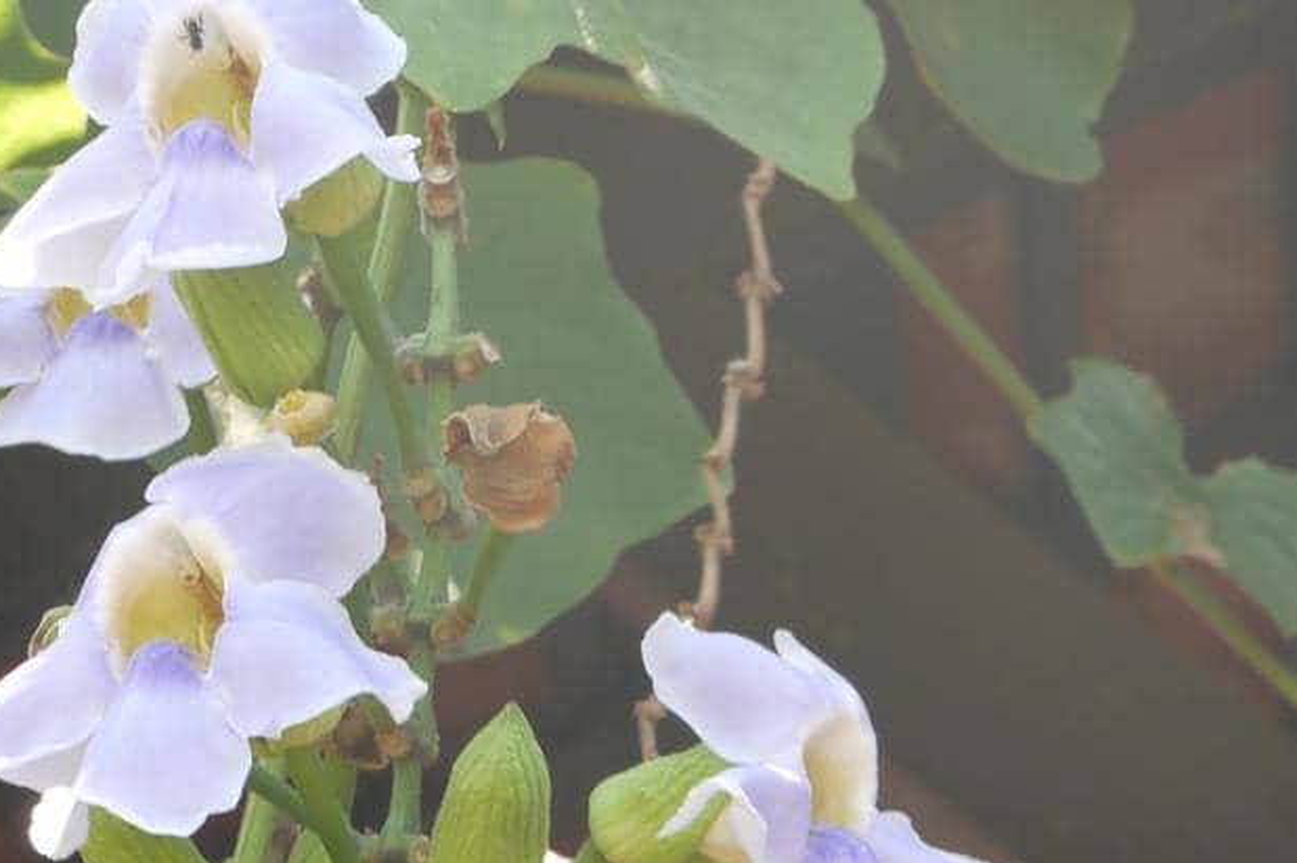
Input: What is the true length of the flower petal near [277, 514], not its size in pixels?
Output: roughly 3.3cm
